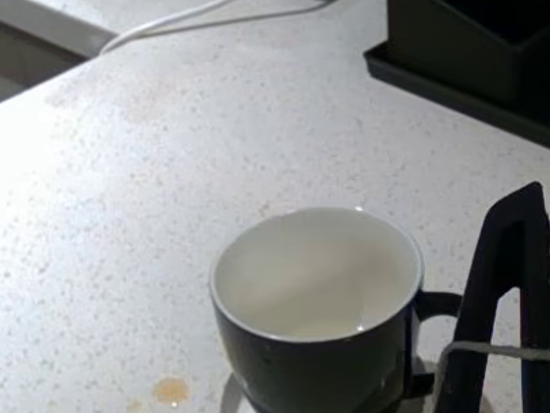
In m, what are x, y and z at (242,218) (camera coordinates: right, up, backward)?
(-0.017, -0.008, -0.581)

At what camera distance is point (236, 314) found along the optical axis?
0.396m

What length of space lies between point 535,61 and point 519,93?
0.025m

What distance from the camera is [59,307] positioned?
1.748 ft

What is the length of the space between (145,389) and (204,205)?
6.06 inches

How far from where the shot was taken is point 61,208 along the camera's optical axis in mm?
608

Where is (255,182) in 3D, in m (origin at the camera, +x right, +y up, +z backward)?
(-0.009, 0.015, -0.609)

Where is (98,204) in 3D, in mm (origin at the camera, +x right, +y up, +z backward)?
(-108, 0, -607)

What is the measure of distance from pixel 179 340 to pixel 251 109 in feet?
0.769

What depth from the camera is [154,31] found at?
80.0cm

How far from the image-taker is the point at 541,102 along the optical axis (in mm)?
625

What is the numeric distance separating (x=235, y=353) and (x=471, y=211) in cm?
23.3

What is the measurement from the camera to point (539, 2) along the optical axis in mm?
647

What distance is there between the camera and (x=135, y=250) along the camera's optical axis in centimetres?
56.5

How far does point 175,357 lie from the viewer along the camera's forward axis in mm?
491

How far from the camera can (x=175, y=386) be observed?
47.5 cm
